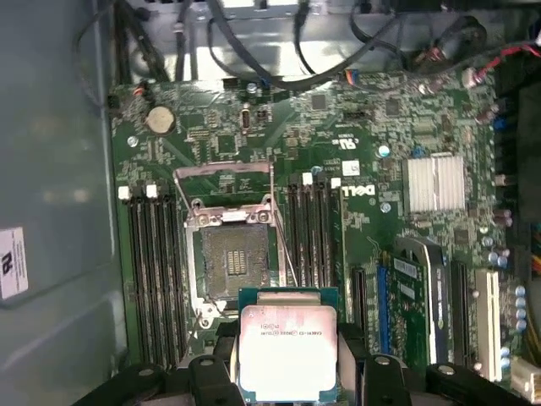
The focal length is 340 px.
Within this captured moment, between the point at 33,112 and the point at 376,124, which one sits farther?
the point at 376,124

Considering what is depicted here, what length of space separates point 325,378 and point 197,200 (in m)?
0.165

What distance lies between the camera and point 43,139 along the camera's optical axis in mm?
181

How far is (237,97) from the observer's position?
262 mm

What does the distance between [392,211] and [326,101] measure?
0.103m

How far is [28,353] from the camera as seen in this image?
16.1 cm

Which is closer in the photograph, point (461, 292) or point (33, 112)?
point (33, 112)

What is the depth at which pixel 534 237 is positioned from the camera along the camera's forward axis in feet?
0.822

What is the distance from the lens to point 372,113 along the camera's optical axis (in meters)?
0.264

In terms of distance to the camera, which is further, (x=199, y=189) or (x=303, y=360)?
(x=199, y=189)

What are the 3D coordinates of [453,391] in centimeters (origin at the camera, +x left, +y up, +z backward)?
(-5.2, -5.2, -9.4)

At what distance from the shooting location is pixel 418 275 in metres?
0.205

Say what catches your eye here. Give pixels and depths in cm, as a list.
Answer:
- open motherboard socket (232,262): 26.4 cm
- cpu (287,342): 14.2 cm

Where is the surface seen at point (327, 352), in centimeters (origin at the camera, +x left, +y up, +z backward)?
(-2.4, -6.2, -14.2)

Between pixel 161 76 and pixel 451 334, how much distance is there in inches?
12.44

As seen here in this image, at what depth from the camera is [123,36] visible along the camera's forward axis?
0.272m

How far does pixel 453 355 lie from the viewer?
0.273 m

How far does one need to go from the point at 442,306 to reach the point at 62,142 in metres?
0.250
